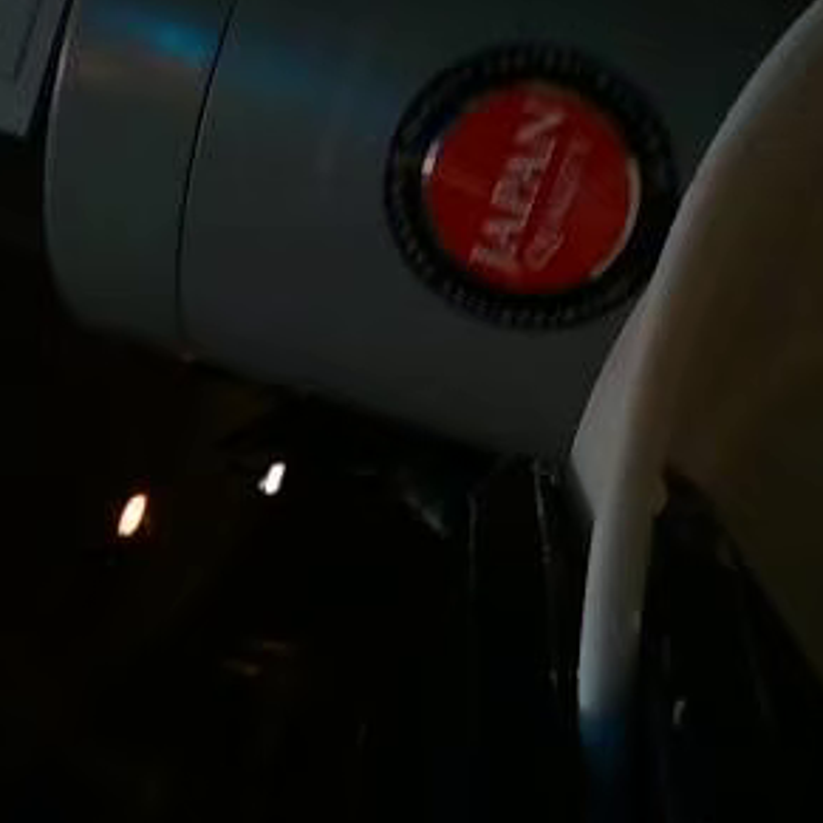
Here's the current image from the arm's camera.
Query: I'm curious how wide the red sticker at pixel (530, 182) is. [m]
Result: Just about 0.035m.
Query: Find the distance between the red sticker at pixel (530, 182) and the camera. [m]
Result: 0.191m.
